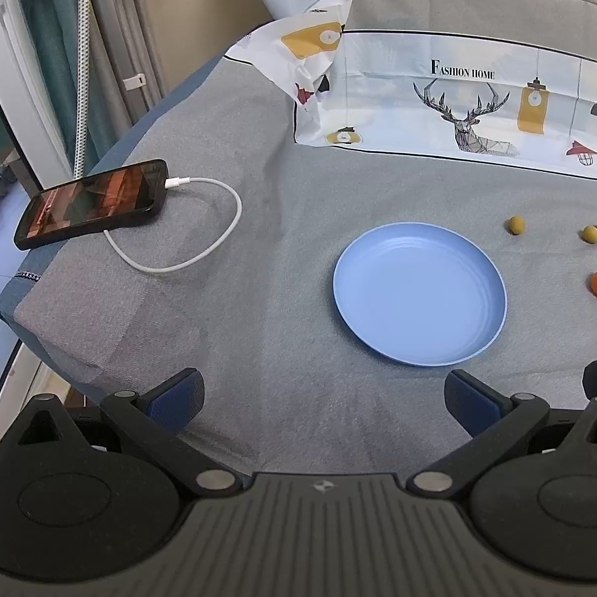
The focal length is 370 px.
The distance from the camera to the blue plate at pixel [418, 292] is 0.41 m.
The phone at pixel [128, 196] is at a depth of 0.28 m.
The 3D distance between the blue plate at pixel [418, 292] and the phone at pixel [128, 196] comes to 0.32 m.
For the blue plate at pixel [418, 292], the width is 0.20 m.
